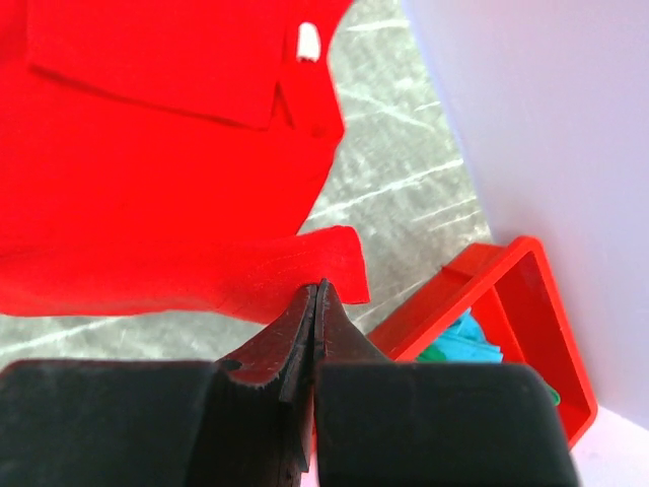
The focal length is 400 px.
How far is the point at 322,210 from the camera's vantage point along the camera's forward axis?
0.370 metres

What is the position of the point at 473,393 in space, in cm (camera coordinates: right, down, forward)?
(1.1, 1.2, 3.2)

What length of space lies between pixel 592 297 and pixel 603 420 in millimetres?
199

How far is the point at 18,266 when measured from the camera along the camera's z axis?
255 mm

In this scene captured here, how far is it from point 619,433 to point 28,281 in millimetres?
617

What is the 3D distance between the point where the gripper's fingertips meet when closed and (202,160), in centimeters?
20.4

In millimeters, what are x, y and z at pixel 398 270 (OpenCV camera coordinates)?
(69, 30, 419)

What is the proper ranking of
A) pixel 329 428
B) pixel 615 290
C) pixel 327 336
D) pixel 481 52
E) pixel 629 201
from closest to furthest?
pixel 329 428
pixel 327 336
pixel 629 201
pixel 481 52
pixel 615 290

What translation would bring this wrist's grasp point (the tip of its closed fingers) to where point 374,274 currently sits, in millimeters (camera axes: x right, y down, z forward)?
(48, 15, 258)

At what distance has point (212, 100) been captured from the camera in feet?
0.996

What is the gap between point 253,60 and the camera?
0.309 metres

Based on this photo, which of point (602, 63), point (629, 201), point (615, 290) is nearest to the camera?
point (602, 63)

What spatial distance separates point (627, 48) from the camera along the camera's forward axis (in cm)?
25.1

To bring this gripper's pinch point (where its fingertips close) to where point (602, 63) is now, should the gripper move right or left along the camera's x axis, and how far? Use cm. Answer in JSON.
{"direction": "right", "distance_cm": 18.9}

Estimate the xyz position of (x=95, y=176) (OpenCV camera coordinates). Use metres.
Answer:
(-0.168, -0.047, 0.281)

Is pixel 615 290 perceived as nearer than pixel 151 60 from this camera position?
No

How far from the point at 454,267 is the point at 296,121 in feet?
0.745

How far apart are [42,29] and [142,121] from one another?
0.076 meters

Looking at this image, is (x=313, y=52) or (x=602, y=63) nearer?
(x=602, y=63)

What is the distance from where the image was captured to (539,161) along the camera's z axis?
360 millimetres

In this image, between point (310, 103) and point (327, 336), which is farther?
point (310, 103)

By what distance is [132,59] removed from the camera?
27.8cm

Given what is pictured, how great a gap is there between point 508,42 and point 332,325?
12.33 inches

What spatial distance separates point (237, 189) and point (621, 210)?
31.4cm

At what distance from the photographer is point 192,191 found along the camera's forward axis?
1.025ft

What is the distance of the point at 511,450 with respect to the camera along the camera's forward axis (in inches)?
1.16

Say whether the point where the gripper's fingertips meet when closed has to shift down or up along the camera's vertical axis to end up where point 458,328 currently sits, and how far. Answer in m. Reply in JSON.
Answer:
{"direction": "down", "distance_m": 0.077}
